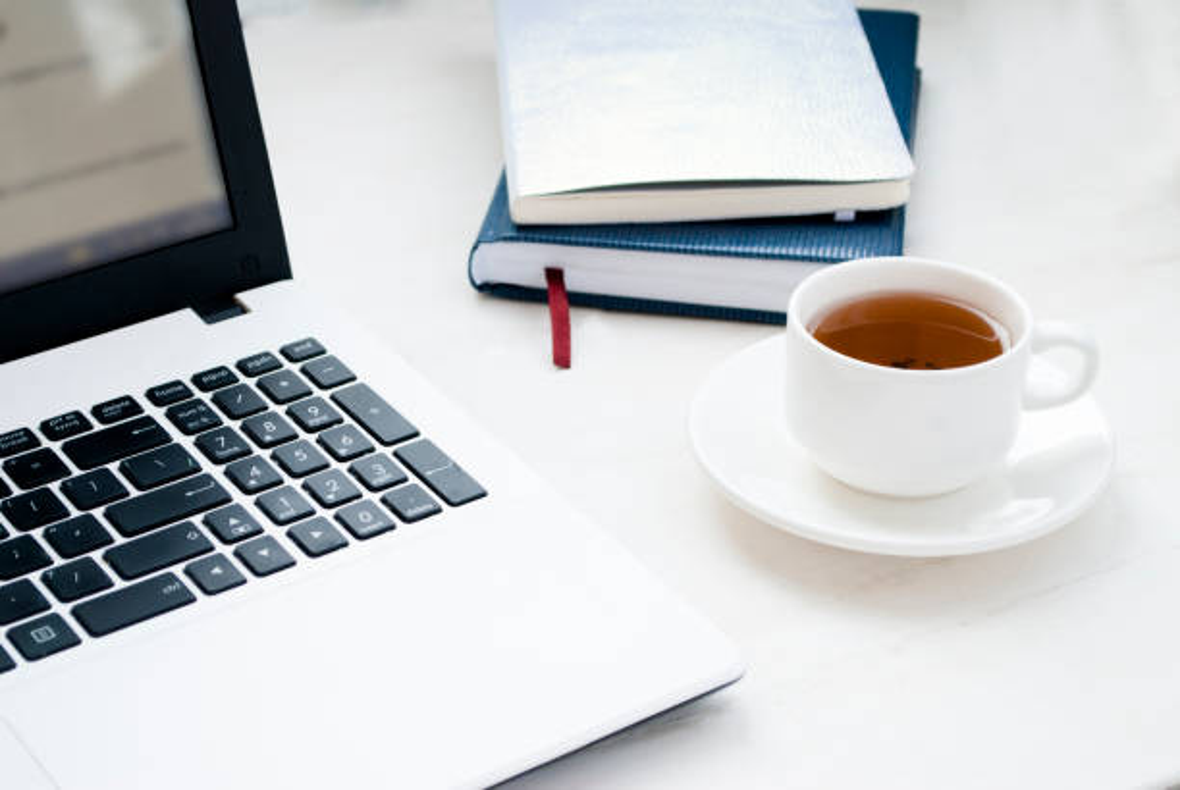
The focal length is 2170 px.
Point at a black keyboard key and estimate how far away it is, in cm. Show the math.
Position in the image: (166, 505)
Edge pixels: (110, 521), (222, 488)
Span in pixels = √((222 − 110)² + (521 − 488)²) = 117 px
Real span ≈ 3.6 cm
Depth = focal length × real span ÷ span in pixels = 2170 × 3.6 ÷ 117 = 66.8 cm
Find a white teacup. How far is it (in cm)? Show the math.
Position in the image: (918, 401)
Edge pixels: (787, 394), (1096, 370)
Span in pixels = √((1096 − 787)² + (394 − 370)²) = 310 px
Real span ≈ 9.7 cm
Depth = focal length × real span ÷ span in pixels = 2170 × 9.7 ÷ 310 = 67.9 cm
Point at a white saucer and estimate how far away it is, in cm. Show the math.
Position in the image: (878, 521)
Edge pixels: (693, 444), (1098, 494)
Span in pixels = √((1098 − 693)² + (494 − 444)²) = 408 px
Real span ≈ 13.3 cm
Depth = focal length × real span ÷ span in pixels = 2170 × 13.3 ÷ 408 = 70.7 cm
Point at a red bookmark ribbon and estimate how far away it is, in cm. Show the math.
Position in the image: (558, 316)
Edge pixels: (554, 268), (563, 367)
Span in pixels = √((563 − 554)² + (367 − 268)²) = 99 px
Real span ≈ 3.7 cm
Depth = focal length × real span ÷ span in pixels = 2170 × 3.7 ÷ 99 = 81.1 cm
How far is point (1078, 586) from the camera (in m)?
0.682
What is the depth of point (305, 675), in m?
0.617
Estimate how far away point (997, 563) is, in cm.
69.2
